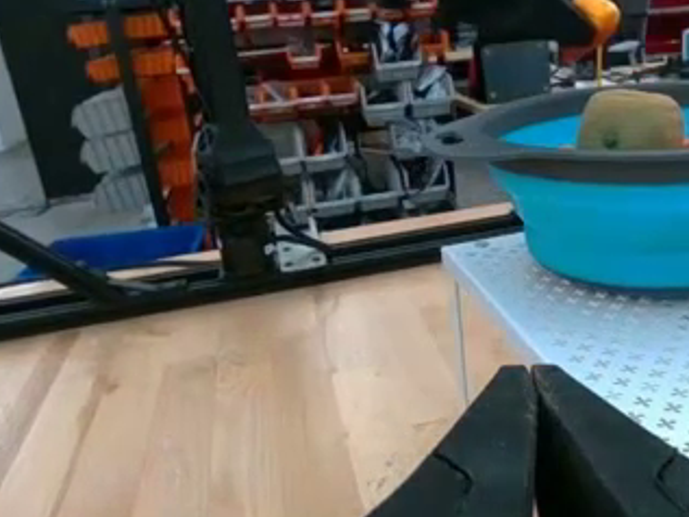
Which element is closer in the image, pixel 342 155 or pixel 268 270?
pixel 268 270

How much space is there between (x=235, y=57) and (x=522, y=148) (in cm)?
47.5

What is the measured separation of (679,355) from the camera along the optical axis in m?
0.275

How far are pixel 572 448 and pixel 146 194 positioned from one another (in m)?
2.895

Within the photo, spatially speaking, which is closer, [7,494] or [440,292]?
[7,494]

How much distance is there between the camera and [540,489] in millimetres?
86

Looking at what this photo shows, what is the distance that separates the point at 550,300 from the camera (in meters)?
0.343

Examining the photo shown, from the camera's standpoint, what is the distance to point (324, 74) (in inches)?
94.28

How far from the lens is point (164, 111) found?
2671mm

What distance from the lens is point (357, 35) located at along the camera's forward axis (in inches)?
92.09

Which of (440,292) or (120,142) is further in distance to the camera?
(120,142)

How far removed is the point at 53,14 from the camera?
3.921 meters

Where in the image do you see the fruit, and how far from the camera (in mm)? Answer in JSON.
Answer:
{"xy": [596, 14], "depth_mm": 367}

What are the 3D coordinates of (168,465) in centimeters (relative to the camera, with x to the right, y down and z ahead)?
(-11.9, 14.4, 50.8)

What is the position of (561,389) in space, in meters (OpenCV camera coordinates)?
(0.029, 0.018, 0.091)

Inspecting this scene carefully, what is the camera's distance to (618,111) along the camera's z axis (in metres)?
0.316

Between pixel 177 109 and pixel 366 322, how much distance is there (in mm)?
2137

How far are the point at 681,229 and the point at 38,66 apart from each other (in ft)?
13.802
